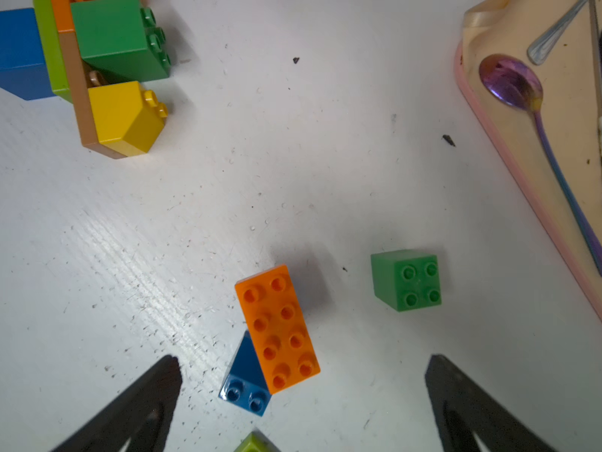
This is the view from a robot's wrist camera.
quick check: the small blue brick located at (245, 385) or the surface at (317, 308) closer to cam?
The small blue brick located at (245, 385) is closest.
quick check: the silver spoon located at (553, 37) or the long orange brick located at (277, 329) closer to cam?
The long orange brick is closest.
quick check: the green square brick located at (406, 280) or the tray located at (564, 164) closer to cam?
The green square brick is closest.
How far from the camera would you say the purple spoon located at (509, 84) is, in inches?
Looks like 8.1 inches.
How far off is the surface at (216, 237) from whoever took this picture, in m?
I'd say 0.189 metres.
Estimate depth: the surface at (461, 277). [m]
0.215 metres or so.
